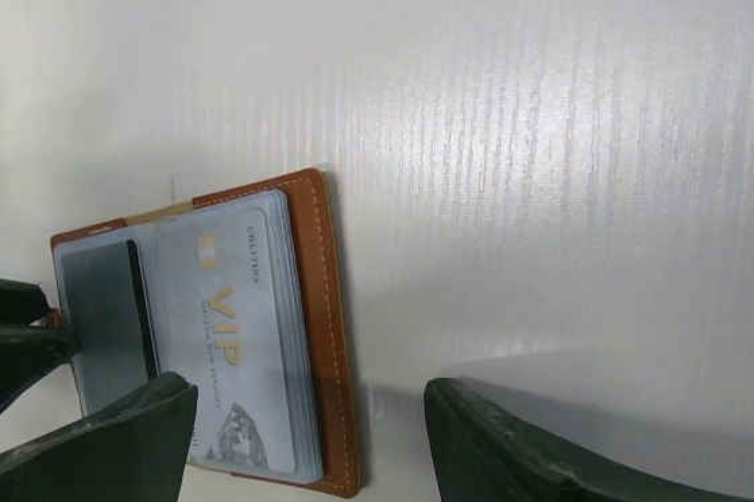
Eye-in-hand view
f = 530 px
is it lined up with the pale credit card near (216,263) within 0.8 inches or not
No.
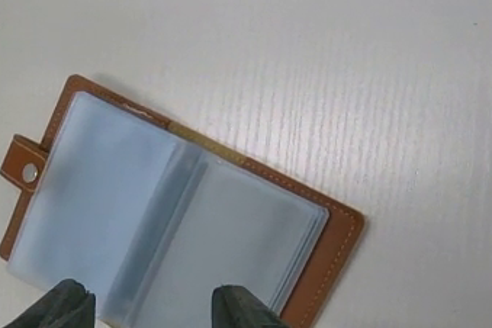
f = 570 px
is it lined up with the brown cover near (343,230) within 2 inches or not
No.
